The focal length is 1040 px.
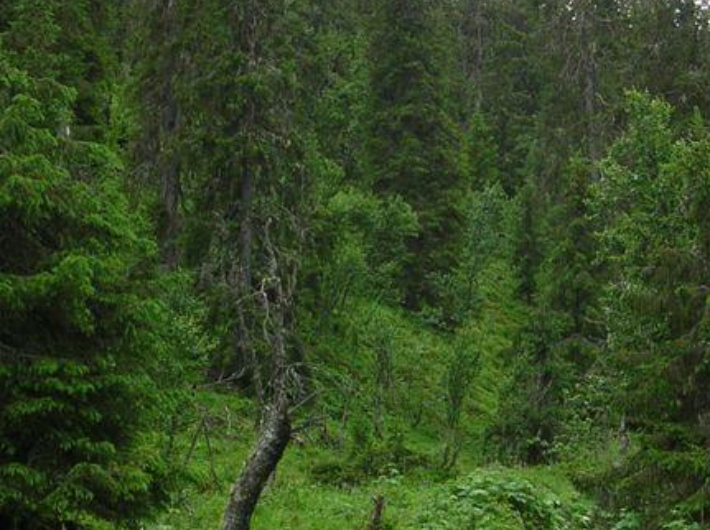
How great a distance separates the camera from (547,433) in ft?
95.1

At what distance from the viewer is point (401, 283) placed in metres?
38.3

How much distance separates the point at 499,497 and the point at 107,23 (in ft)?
55.4

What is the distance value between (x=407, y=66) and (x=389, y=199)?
6741mm

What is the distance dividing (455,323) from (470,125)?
1609cm

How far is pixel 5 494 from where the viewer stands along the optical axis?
10.3m

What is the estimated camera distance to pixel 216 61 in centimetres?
2431

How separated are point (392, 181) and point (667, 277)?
25936mm

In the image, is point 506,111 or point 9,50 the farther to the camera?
point 506,111

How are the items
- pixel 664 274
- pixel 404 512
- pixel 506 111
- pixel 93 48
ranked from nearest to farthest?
pixel 664 274
pixel 404 512
pixel 93 48
pixel 506 111

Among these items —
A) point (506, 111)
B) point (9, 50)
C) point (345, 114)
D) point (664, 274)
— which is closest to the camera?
point (664, 274)

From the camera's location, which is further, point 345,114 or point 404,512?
point 345,114

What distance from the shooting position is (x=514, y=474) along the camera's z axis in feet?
78.4

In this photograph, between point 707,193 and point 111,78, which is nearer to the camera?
point 707,193

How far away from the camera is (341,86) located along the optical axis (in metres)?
37.7

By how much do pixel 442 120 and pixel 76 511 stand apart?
32276mm

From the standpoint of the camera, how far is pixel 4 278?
10651mm

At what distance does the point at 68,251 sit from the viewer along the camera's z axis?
11421 millimetres

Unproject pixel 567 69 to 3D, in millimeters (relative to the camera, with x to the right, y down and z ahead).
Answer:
(6895, -6333, 33355)

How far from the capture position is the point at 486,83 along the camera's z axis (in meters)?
55.0

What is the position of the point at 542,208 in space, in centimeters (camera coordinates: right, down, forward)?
(722, -220, 3969)

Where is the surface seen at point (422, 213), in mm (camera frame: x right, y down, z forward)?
(2587, -1991, 39445)

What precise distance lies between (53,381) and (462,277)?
26.6 m
